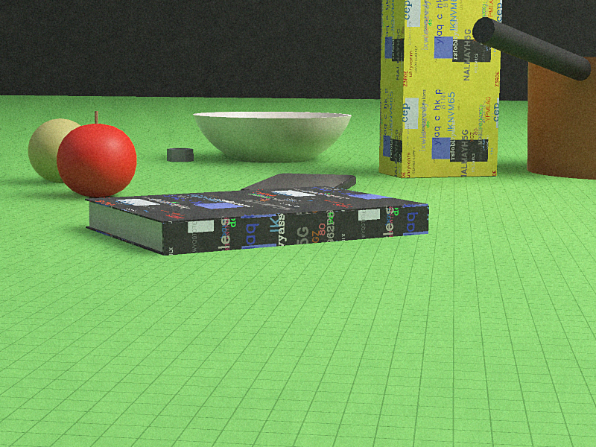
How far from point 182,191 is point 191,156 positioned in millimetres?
303

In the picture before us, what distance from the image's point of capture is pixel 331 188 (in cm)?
79.6

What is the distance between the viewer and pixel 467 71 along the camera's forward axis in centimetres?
107.7

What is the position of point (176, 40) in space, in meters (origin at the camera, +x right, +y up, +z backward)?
(-0.423, 0.639, -3.969)

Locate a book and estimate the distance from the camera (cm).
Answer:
(253, 218), 64.8 cm

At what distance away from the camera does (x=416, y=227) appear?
0.71 metres

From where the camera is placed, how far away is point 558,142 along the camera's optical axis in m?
1.10

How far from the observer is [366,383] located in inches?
14.66

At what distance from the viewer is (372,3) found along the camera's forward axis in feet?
12.67

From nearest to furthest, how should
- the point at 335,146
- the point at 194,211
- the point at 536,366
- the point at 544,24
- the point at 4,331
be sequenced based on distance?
the point at 536,366 → the point at 4,331 → the point at 194,211 → the point at 335,146 → the point at 544,24

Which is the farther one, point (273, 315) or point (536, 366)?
point (273, 315)

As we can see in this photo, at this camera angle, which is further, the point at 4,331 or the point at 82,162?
the point at 82,162

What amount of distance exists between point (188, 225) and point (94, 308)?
0.487 feet

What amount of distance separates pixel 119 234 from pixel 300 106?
7.902 feet

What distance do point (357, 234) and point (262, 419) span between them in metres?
0.36

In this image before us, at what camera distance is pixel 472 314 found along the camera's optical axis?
0.48 meters

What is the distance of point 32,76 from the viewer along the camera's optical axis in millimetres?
4057

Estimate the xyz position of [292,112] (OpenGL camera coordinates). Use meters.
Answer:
(-0.007, 0.132, -1.352)
